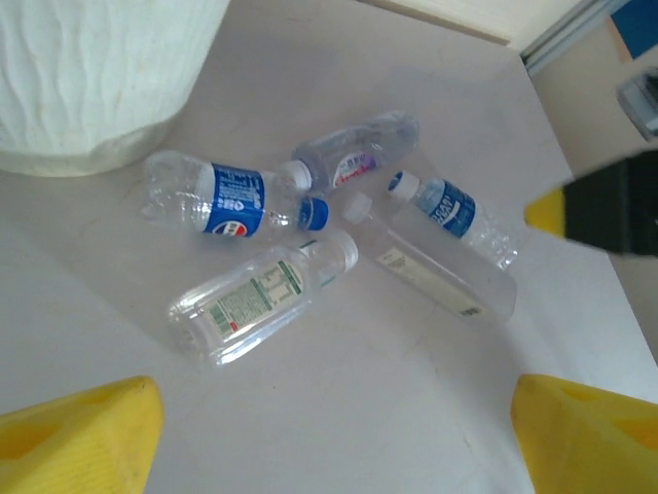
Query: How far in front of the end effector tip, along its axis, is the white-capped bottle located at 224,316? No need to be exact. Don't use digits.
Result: fifteen centimetres
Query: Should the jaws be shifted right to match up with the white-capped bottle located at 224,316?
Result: nope
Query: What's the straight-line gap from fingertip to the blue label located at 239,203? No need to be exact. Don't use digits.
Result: twenty-four centimetres
